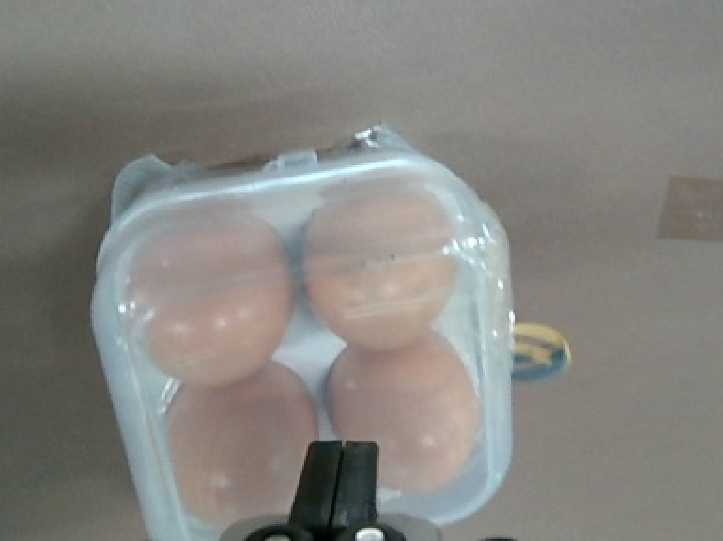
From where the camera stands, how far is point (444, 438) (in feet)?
0.646

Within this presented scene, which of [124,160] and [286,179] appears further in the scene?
[124,160]

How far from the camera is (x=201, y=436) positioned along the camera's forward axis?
193 millimetres

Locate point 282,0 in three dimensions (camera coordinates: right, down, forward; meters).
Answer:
(-0.023, -0.078, 0.206)

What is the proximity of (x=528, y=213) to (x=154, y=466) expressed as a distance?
140 mm

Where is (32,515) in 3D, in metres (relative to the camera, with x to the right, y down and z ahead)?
(-0.105, 0.078, 0.243)

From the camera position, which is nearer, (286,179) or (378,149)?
(286,179)

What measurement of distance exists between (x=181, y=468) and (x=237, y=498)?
0.055 ft

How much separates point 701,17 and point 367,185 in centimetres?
13.8

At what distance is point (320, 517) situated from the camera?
0.133 m

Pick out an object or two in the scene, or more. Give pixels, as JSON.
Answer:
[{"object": "clear box", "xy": [299, 344]}]

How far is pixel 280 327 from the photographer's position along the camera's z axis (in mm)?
183

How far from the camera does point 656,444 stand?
29.1cm

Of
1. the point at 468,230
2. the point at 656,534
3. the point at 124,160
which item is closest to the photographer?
the point at 468,230

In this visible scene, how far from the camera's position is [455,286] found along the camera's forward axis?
0.608ft

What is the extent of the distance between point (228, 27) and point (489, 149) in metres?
0.090

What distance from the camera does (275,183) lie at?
7.44 inches

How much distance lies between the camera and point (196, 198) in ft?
0.612
